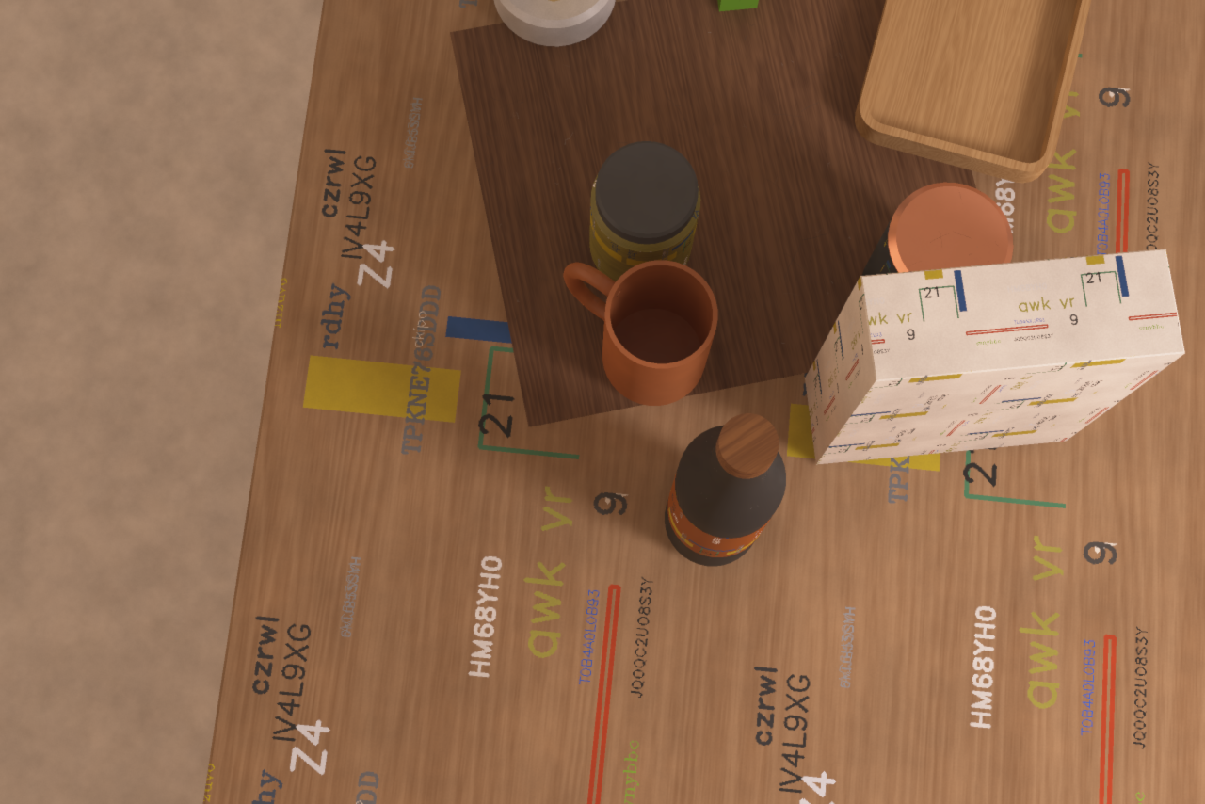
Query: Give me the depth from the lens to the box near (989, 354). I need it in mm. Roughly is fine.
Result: 865 mm
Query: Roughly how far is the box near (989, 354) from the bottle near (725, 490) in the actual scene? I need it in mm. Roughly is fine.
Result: 153 mm
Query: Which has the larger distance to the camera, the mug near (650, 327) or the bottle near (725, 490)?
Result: the mug
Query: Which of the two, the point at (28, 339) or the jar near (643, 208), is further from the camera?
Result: the point at (28, 339)
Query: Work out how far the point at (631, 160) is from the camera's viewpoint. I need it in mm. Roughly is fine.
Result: 1004 mm
